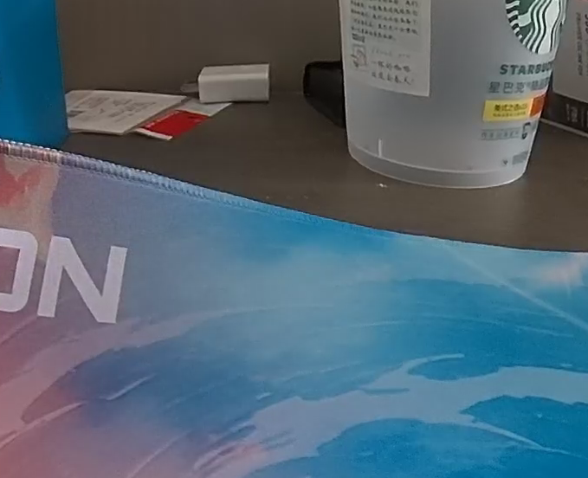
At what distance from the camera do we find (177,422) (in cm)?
19.0

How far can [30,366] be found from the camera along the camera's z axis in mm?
209

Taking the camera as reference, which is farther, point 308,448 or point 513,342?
point 513,342

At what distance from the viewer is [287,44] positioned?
504mm

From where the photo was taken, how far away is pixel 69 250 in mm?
226

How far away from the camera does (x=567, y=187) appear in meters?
0.366

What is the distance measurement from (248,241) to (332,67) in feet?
0.861

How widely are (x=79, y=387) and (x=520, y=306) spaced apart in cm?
16.8

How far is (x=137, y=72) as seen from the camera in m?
0.535

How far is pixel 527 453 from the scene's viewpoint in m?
0.177

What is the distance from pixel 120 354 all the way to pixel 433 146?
0.208 meters

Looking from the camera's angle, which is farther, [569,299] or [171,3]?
[171,3]

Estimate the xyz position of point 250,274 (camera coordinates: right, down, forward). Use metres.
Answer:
(-0.016, 0.014, 0.247)

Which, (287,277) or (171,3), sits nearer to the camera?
(287,277)

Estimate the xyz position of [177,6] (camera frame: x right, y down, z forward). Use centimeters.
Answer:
(-9.6, -19.3, 50.5)

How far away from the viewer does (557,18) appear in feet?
1.049

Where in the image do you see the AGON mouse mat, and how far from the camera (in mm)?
[248,364], 213 mm

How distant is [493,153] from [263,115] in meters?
0.180
